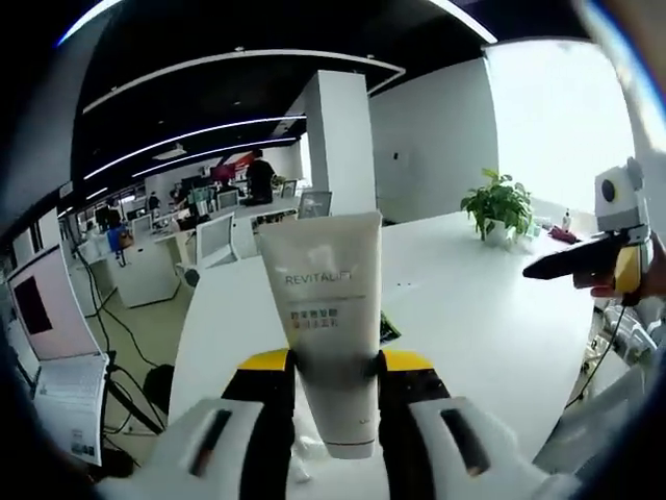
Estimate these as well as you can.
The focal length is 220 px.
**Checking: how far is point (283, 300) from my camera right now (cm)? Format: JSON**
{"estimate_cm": 9.9}

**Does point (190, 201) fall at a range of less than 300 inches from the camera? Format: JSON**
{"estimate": true}

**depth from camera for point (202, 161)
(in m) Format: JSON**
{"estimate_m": 4.297}

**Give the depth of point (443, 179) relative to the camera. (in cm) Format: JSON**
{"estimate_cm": 262.6}

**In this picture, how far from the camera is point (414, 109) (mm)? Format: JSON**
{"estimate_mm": 2671}

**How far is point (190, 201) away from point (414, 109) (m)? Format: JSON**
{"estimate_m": 4.534}

